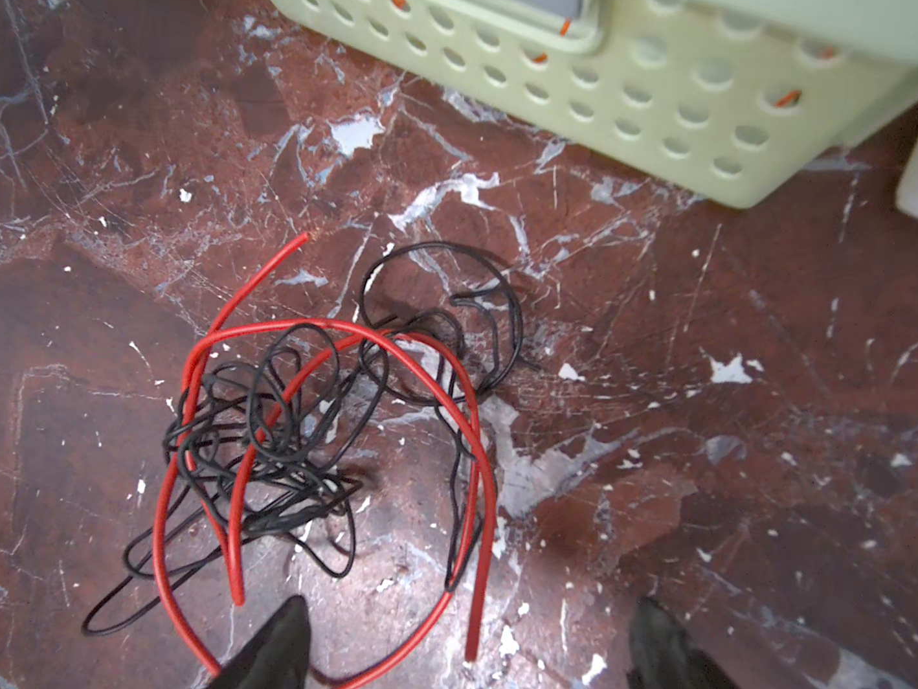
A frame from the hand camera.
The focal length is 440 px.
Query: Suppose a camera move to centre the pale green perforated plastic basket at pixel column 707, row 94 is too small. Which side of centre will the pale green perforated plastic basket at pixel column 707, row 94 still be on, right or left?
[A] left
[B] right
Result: B
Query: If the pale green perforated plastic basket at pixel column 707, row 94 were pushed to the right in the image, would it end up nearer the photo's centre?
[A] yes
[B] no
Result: B
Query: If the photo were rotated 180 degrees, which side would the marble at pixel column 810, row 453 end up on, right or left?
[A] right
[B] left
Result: B
